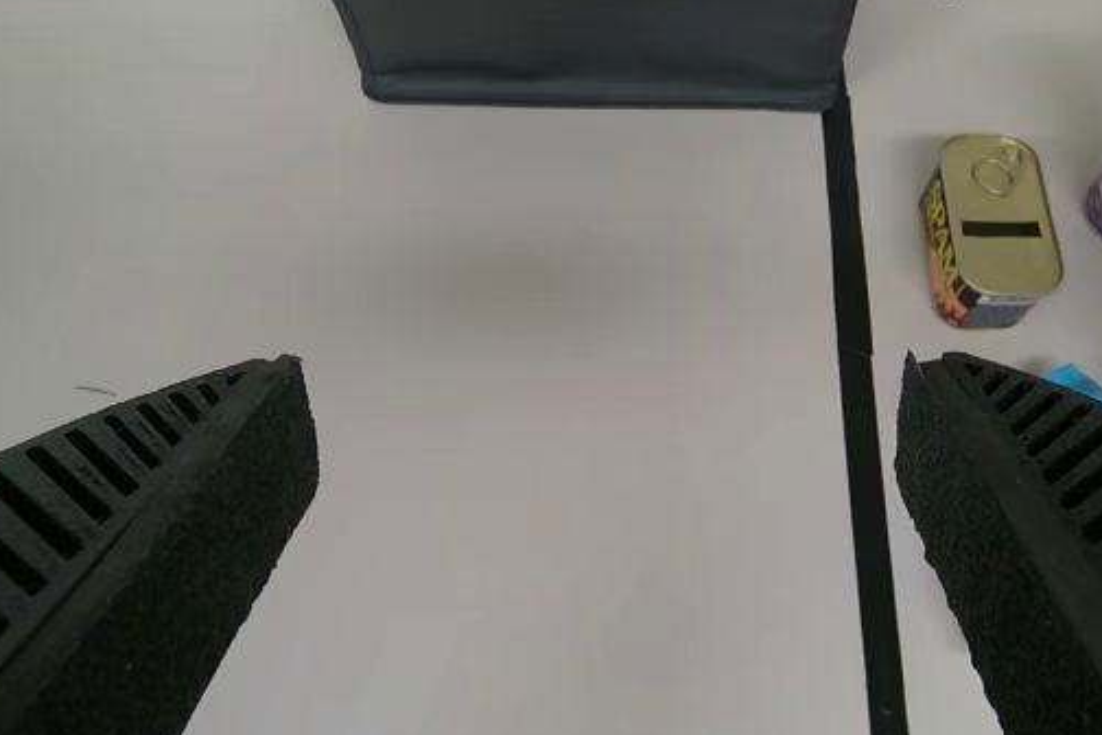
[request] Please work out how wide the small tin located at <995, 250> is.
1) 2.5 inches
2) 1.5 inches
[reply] 1
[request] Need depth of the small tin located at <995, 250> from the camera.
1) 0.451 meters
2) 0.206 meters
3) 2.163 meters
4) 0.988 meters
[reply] 1
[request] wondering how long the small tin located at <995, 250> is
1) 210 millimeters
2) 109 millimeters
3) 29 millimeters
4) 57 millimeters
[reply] 2
